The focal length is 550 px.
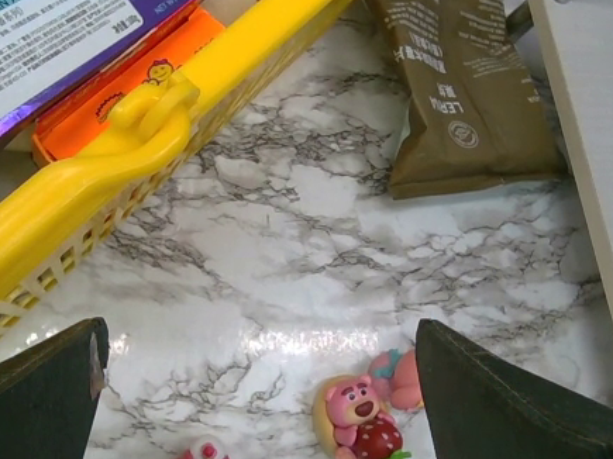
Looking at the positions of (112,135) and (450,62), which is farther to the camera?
(450,62)

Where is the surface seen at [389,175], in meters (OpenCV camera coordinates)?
(0.068, -0.044, 0.463)

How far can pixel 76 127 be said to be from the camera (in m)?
0.248

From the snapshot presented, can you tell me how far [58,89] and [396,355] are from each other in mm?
298

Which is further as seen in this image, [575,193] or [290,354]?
[575,193]

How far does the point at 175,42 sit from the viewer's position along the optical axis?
26.7 centimetres

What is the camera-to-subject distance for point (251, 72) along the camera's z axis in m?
0.176

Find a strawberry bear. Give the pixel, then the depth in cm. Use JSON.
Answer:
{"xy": [357, 420], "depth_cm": 35.7}

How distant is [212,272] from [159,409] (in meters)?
0.099

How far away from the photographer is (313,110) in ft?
1.496

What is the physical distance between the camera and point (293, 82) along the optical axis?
1.500ft

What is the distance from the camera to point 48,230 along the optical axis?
0.439 feet

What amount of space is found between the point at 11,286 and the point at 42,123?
0.111 meters

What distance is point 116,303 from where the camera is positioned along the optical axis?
36.1 cm

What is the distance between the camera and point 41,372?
10.7 cm

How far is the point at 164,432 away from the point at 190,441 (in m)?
0.019

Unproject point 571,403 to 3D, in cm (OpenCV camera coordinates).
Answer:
(4.3, 2.8, 8.9)

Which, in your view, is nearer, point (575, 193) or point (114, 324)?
point (114, 324)
